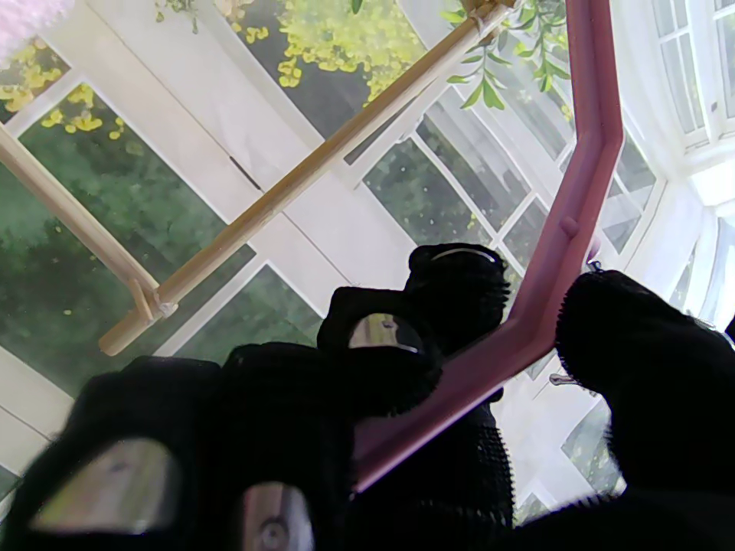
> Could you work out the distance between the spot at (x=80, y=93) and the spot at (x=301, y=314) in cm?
About 27.2 centimeters.
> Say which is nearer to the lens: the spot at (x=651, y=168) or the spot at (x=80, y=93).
The spot at (x=80, y=93).
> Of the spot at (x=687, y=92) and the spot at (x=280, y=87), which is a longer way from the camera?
The spot at (x=687, y=92).
